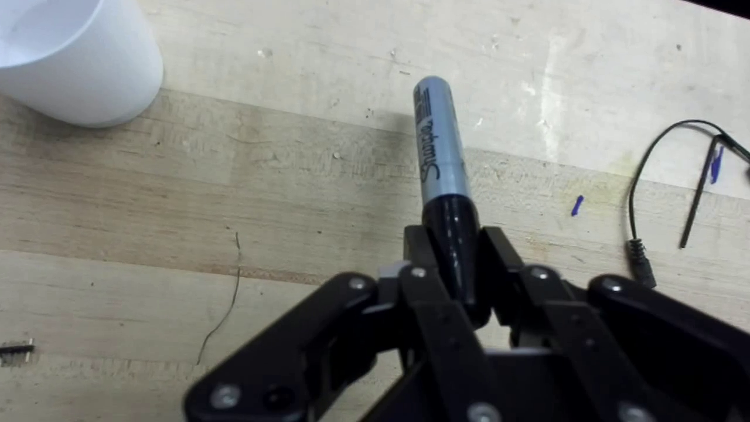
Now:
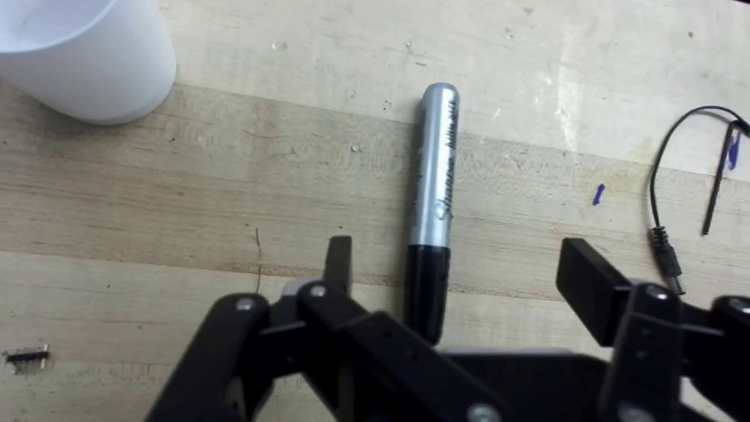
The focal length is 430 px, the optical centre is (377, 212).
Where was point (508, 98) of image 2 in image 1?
[491, 108]
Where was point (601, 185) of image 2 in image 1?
[580, 196]
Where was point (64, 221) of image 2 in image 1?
[51, 220]
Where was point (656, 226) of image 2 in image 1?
[633, 238]
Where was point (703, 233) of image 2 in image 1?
[681, 246]
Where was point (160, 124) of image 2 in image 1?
[146, 128]
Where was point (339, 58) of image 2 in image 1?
[324, 66]
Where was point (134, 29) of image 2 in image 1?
[115, 41]
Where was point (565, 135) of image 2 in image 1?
[546, 146]
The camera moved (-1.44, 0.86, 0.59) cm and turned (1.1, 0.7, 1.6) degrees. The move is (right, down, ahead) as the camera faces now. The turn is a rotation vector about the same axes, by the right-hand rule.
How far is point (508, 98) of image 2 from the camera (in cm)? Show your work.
Match in image 1: (491, 108)
Lens distortion: small
Corrected for the turn = (491, 108) rotated by (-1.1, -0.7, -1.6) degrees = (482, 114)
Parallax in x = 482 - 508 = -26 px
Pixels from centre = 482 - 377 = 105 px
Depth = (focal length * move right - pixels from centre * move ahead) / parallax = (430 * (-1.44) - 105 * 0.59) / (-26) = (-619.2 - 61.95) / (-26) = -681.15 / (-26) = 26.2 cm
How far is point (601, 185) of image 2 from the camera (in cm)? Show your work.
Match in image 1: (580, 196)
Lens distortion: small
Corrected for the turn = (580, 196) rotated by (-1.1, -0.7, -1.6) degrees = (573, 199)
Parallax in x = 573 - 601 = -28 px
Pixels from centre = 573 - 377 = 196 px
Depth = (focal length * move right - pixels from centre * move ahead) / parallax = (430 * (-1.44) - 196 * 0.59) / (-28) = (-619.2 - 115.64) / (-28) = -734.84 / (-28) = 26.2 cm
